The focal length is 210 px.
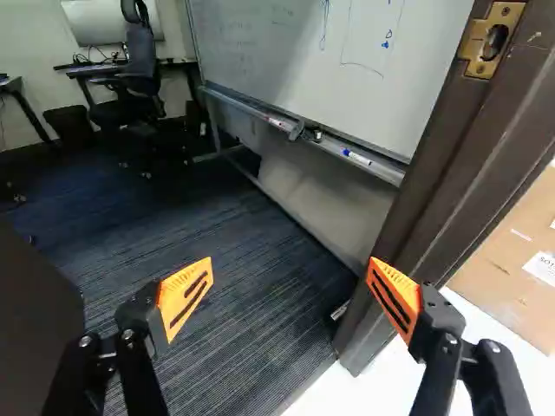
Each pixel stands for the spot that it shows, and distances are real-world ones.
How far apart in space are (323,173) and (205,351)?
1.03 meters

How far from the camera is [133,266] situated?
116.3 cm

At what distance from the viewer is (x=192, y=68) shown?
256.5cm

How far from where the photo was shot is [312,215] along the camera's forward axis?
135.6 centimetres

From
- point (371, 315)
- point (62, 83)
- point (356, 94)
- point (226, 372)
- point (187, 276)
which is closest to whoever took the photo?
point (187, 276)

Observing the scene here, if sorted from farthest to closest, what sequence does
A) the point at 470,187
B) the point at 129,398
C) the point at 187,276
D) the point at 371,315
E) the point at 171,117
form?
the point at 171,117
the point at 371,315
the point at 470,187
the point at 187,276
the point at 129,398

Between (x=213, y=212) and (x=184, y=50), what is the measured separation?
2426 millimetres

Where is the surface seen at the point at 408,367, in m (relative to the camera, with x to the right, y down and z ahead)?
(0.497, 0.607, 0.813)

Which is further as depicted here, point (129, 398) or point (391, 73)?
point (391, 73)

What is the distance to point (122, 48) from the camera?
218.0cm

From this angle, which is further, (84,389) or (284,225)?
(284,225)

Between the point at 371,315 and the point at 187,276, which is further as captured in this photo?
the point at 371,315

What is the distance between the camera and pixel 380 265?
6.36 inches

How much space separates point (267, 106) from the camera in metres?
1.08

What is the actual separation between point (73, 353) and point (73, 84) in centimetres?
333.2

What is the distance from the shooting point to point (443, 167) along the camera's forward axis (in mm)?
277

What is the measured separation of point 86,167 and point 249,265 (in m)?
2.08

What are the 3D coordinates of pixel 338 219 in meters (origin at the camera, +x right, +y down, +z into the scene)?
(0.308, 0.017, 1.189)

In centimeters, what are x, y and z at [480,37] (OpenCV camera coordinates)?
(20.4, -18.7, 20.3)

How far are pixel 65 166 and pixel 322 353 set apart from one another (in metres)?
2.84

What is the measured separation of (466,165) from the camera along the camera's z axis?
0.831ft

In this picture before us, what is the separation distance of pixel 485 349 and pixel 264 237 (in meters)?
1.27

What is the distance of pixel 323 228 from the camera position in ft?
4.27
